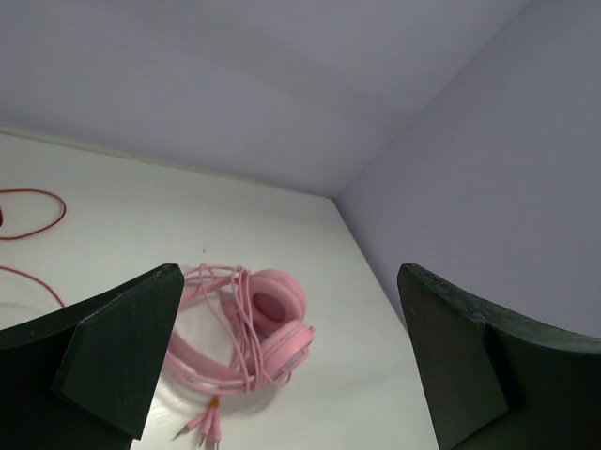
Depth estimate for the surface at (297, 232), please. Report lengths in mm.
Roughly 812 mm.
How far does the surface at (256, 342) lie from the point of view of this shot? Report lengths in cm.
45.8 cm or so.
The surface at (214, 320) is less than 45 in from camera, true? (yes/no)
Yes.
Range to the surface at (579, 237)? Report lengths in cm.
Close to 63.7 cm.
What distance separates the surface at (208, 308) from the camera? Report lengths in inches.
Looks like 21.3 in.
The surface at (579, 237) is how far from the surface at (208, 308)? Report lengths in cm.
roughly 64.0 cm
